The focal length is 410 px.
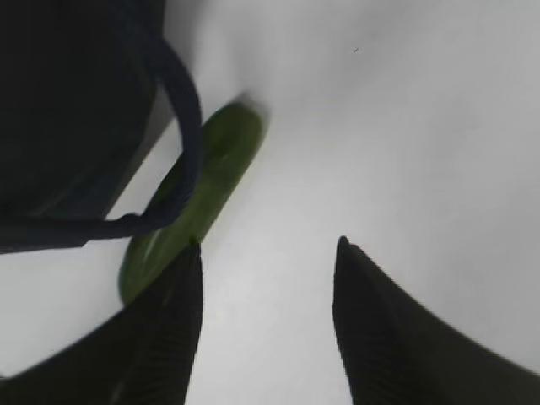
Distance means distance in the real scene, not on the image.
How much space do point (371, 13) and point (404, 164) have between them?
0.382 ft

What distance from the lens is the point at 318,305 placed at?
326mm

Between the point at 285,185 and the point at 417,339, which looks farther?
the point at 285,185

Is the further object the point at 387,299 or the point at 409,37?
the point at 409,37

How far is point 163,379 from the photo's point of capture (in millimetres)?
81

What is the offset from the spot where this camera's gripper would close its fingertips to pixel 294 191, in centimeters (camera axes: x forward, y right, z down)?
(20.1, 1.9, -2.2)

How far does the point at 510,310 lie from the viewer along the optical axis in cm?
31.5

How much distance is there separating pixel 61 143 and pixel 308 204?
178mm

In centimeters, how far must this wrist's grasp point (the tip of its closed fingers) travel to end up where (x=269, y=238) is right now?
20.5

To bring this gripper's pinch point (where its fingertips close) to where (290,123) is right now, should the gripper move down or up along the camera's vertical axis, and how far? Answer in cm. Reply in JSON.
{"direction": "up", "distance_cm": 7.4}

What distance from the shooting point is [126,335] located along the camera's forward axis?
75 millimetres

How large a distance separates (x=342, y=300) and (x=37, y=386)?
0.073m

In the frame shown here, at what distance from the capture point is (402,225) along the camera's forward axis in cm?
31.8

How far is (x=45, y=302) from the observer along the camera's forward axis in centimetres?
34.2

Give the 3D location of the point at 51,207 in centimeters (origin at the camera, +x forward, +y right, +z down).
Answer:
(28.3, -14.9, 1.4)

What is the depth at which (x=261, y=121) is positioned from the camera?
0.313 m

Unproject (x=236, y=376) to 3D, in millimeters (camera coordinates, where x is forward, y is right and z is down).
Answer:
(334, -28, 152)

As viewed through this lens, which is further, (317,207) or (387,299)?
(317,207)

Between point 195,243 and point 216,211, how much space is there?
28mm

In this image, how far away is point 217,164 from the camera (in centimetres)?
28.9

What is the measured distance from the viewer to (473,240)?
31.5 cm

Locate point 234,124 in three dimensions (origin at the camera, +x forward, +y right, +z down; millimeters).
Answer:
(292, -27, -44)

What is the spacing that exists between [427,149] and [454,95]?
0.044m

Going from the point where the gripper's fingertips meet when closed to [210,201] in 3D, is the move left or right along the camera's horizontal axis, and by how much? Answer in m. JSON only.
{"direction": "left", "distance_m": 0.043}

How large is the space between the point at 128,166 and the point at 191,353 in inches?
9.38
